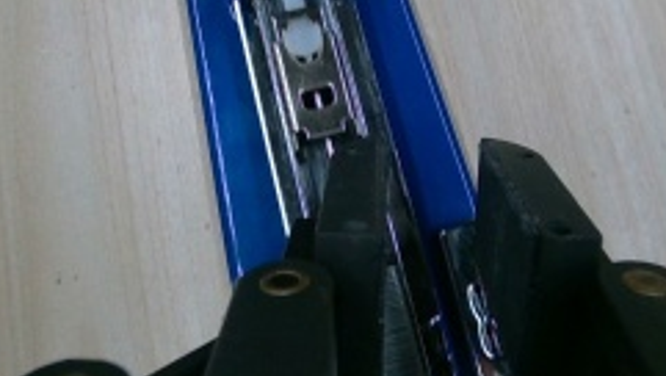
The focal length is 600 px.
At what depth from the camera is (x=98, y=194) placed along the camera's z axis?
0.482 ft

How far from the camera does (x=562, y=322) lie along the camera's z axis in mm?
75

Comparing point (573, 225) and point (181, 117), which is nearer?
point (573, 225)

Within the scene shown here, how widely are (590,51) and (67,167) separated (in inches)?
5.11

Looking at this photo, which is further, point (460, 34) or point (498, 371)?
point (460, 34)

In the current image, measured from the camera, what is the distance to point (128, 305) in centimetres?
14.4

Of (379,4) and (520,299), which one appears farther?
(379,4)

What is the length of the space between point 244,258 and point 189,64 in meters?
0.051

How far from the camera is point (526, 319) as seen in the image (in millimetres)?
75

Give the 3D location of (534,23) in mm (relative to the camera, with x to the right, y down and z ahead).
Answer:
(50, -41, 144)

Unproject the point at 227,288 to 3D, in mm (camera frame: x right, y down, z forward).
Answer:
(-24, 23, 143)

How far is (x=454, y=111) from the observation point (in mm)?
143

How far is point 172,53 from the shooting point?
0.490 feet

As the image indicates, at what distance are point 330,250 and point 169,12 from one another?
0.101 m

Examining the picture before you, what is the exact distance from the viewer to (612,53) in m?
0.142

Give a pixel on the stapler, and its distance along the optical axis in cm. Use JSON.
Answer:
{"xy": [272, 98], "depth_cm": 12.2}

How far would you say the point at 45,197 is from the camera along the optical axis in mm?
148

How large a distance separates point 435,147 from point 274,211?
0.123 ft
